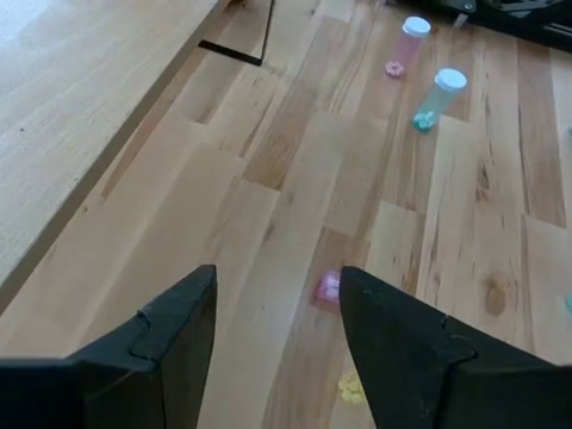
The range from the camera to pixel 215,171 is 34.9cm.
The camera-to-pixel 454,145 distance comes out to 42.2cm.
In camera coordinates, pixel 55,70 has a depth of 18.2cm.
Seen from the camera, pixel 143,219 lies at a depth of 31.1cm.
